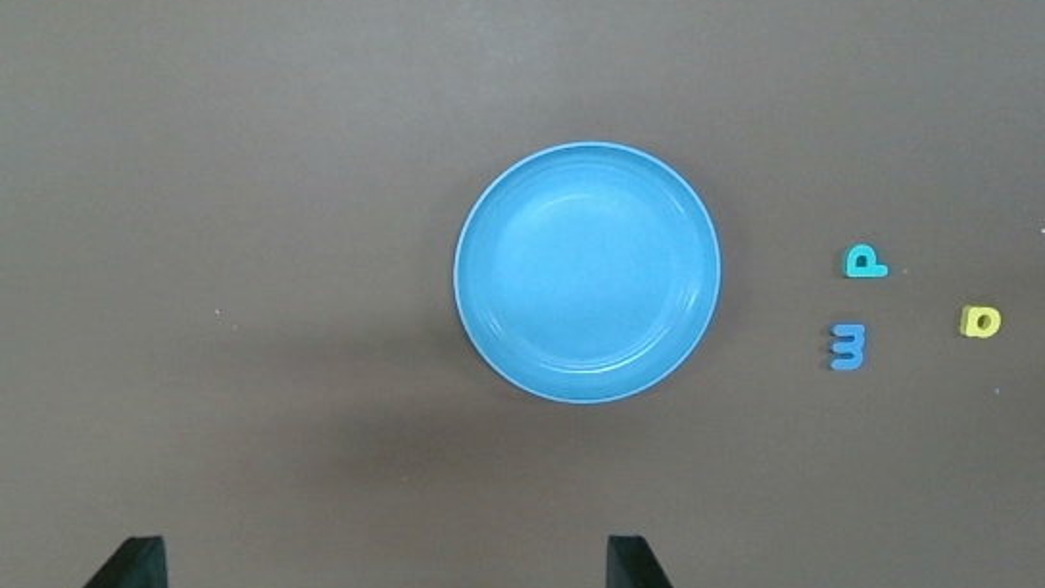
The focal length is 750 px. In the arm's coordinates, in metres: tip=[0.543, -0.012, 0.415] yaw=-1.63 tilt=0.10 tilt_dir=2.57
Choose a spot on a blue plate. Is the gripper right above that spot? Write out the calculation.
Blue plate: at (586, 273)
Where the gripper would land: (450, 256)
Gap right in the picture ≈ 0.105 m
Gap up in the picture ≈ -0.014 m
Picture right, in the arm's axes = (cos(yaw), sin(yaw)) = (cos(-1.63), sin(-1.63)) = (-0.059, -0.998)
Picture up, in the arm's axes = (-sin(yaw), cos(yaw)) = (0.998, -0.059)
Move = gap right · picture right + gap up · picture up = 0.105 · (-0.059, -0.998) + (-0.014) · (0.998, -0.059) = (-0.020, -0.104) m
Goal = tip + move = (0.543, -0.012) + (-0.020, -0.104) = (0.523, -0.116) m
Distance to move = √((-0.020)² + (-0.104)²) = 0.106 m
Lined up (within 0.02 m)? 0.106 ≥ 0.02, so no
